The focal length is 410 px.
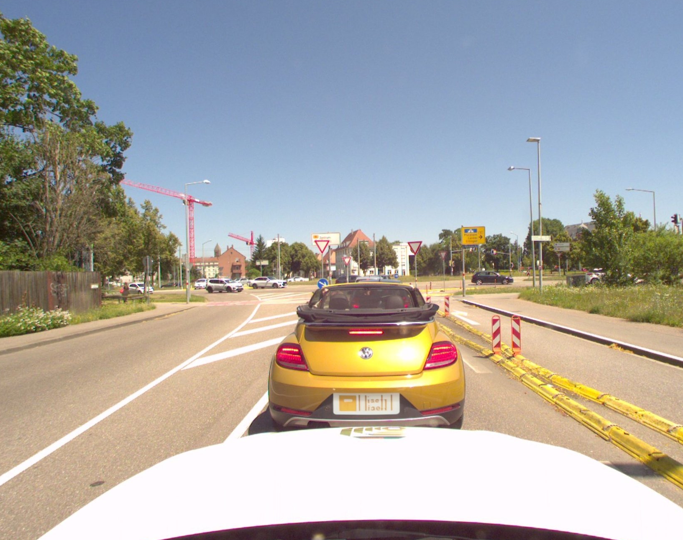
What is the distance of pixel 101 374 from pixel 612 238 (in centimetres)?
2483

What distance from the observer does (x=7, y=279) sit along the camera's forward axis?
14.1m

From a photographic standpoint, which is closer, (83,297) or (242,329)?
(242,329)

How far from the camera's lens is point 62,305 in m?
16.8

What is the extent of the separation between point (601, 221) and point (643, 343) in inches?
714

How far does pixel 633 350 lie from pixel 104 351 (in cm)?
1126

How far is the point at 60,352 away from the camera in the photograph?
1017cm

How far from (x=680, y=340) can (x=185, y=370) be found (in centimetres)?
930

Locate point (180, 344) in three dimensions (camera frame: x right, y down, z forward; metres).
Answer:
(-3.93, 1.82, 10.34)

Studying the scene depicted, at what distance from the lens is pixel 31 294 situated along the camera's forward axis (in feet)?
49.5

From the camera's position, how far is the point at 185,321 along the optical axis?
16574mm

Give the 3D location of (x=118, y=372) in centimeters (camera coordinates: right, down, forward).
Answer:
(-376, 174, 719)

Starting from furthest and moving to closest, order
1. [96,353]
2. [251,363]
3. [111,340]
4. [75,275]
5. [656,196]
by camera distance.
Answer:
[656,196] → [75,275] → [111,340] → [96,353] → [251,363]

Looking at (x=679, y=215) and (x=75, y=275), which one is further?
(x=679, y=215)

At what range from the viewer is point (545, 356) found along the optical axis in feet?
23.5

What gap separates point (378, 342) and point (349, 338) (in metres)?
0.26

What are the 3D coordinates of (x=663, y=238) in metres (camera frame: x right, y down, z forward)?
(17.82, -1.70, 21.17)

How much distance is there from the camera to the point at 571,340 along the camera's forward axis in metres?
8.75

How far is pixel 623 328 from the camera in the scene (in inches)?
362

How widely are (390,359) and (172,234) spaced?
122 feet

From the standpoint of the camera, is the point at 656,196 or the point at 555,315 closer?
the point at 555,315

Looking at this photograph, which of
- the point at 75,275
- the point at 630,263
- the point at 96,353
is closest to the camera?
the point at 96,353

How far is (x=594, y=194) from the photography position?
880 inches
